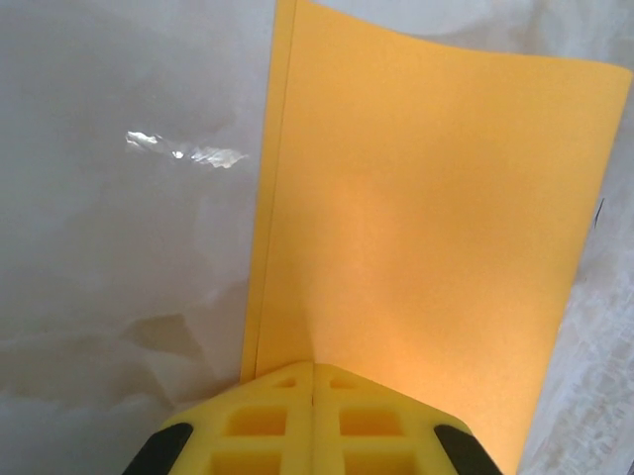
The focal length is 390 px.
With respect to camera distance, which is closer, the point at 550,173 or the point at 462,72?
the point at 462,72

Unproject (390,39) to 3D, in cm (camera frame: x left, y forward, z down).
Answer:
(-1.6, 7.6, -4.0)

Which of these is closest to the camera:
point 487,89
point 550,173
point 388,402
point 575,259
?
point 388,402

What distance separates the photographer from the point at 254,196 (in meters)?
0.07

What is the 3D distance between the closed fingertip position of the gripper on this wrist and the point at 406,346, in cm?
3.2

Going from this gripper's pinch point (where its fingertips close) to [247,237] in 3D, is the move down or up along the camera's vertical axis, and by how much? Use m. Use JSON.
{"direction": "up", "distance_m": 0.035}

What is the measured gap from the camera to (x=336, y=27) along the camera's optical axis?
6.9 cm

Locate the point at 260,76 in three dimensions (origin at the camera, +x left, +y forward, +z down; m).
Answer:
(0.008, 0.063, -0.027)

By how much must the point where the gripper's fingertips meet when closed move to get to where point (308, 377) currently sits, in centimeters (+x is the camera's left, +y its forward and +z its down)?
(0.1, -1.2, -0.6)

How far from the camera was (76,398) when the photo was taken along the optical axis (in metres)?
0.06

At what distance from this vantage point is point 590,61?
12.0cm

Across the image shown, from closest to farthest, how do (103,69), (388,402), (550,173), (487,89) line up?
(103,69) < (388,402) < (487,89) < (550,173)

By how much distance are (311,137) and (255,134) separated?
0.01 meters

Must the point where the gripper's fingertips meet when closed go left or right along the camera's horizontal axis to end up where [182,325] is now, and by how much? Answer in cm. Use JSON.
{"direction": "left", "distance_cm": 2.4}

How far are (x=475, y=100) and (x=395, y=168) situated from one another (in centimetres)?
2.9

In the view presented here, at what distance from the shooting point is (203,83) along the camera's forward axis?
5.8 cm

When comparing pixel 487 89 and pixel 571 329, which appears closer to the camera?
pixel 487 89

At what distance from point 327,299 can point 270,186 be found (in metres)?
0.03

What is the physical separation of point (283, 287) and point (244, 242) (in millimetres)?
15

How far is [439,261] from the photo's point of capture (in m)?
0.11

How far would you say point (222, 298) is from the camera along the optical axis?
0.238 feet

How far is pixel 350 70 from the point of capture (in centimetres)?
7.4

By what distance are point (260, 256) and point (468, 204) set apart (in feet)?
0.21

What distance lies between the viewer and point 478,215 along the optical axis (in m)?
0.11

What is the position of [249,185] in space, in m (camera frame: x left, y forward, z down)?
(0.011, 0.068, -0.010)

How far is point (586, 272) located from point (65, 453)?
0.21 meters

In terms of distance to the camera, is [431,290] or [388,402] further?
[431,290]
